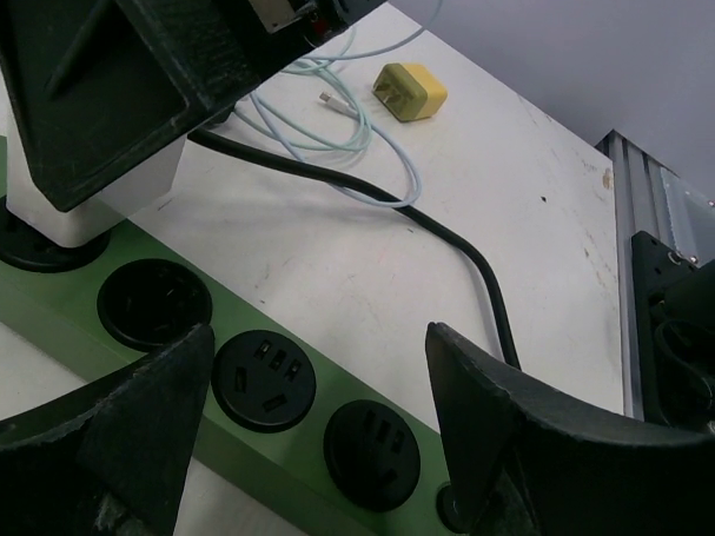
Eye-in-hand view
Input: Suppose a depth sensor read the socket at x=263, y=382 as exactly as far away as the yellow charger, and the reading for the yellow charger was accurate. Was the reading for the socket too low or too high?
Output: Too high
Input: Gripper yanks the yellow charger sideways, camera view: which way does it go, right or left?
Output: Left
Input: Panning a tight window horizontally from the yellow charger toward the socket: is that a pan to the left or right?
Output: Left
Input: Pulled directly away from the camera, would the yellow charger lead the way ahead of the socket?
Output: Yes
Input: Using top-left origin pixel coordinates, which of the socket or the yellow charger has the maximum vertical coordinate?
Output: The socket
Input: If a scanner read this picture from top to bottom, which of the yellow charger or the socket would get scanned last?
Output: The socket
